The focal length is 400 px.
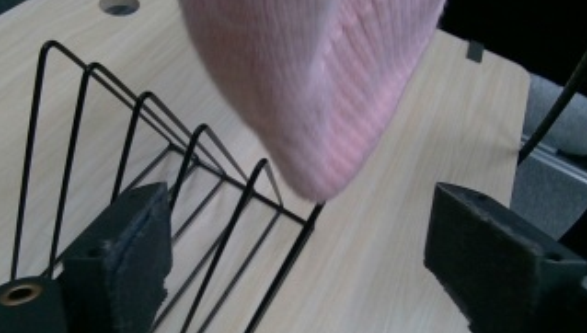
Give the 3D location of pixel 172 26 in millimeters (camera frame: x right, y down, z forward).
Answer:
(-152, -174, 494)

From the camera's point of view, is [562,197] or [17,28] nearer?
[17,28]

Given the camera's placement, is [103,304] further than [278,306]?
No

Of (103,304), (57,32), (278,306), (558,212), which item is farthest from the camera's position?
(558,212)

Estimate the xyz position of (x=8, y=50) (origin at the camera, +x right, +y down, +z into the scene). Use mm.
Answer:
(-310, -126, 415)

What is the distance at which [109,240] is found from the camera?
69 mm

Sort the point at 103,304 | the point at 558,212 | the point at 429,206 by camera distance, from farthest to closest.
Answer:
the point at 558,212 > the point at 429,206 > the point at 103,304

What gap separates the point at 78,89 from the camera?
0.405 meters

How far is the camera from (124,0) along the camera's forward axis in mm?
514

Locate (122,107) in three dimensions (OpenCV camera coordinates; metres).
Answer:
(-0.177, -0.061, 0.403)

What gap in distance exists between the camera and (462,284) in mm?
84

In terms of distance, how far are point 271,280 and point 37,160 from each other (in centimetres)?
23.8

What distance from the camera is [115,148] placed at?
373 mm

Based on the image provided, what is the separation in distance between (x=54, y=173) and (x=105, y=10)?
256 millimetres

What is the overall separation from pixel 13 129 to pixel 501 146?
525 mm

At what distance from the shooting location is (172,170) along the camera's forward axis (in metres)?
0.372

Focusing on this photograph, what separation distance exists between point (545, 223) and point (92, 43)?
131.0cm

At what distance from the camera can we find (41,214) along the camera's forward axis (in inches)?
12.59

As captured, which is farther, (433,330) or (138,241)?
(433,330)

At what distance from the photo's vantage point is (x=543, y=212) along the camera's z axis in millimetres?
1273

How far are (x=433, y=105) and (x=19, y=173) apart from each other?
1.490 ft

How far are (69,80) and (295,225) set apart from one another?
11.15 inches

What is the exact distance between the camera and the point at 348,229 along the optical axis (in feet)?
1.236
